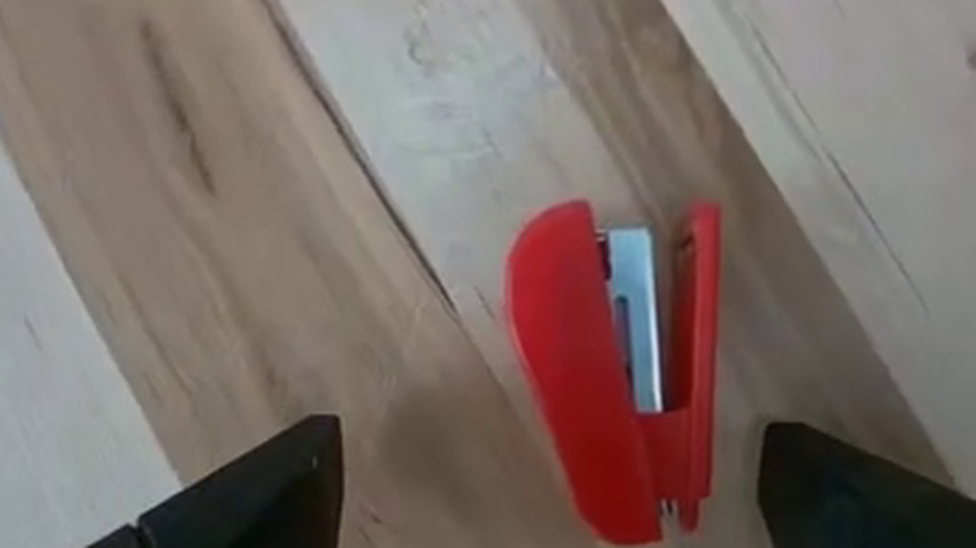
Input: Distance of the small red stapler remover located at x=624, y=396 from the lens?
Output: 0.097 meters
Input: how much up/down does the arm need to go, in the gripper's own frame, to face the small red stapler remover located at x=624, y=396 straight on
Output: up 0.015 meters
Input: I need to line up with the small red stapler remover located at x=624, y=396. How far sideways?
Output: right 0.005 meters
